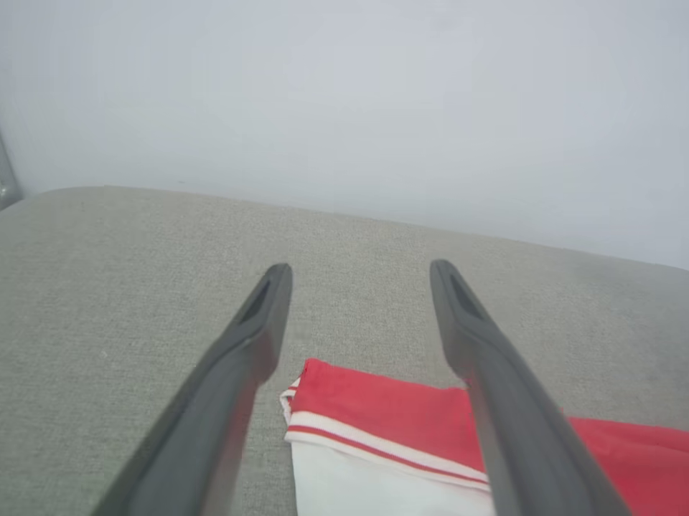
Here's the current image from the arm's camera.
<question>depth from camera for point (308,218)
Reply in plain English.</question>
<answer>Point (308,218) lies at roughly 46.7 centimeters from the camera.</answer>
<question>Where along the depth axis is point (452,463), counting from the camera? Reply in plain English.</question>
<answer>Measured from the camera, point (452,463) is 22.1 centimeters away.</answer>
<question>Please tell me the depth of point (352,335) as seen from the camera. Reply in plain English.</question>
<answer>Point (352,335) is at a depth of 30.5 centimeters.</answer>
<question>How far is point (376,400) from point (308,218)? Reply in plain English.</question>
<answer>The direct distance between point (376,400) and point (308,218) works out to 27.6 centimeters.</answer>
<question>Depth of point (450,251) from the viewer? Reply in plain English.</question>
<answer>Point (450,251) is at a depth of 44.8 centimeters.</answer>
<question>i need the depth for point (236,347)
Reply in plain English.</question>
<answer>Point (236,347) lies at roughly 7.7 centimeters from the camera.</answer>
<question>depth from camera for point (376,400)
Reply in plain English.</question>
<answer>The camera depth at point (376,400) is 24.6 centimeters.</answer>
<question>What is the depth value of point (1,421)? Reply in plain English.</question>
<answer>From where the picture was taken, point (1,421) is about 21.8 centimeters away.</answer>
